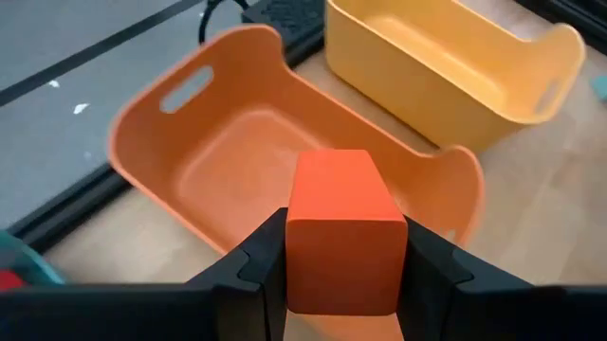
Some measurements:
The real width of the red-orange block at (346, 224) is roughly 3.0 centimeters.
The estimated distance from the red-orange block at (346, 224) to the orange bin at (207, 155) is 20.4 centimeters.
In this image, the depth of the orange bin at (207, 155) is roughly 25.5 centimeters.
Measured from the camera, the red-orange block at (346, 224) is 7.5 centimeters away.
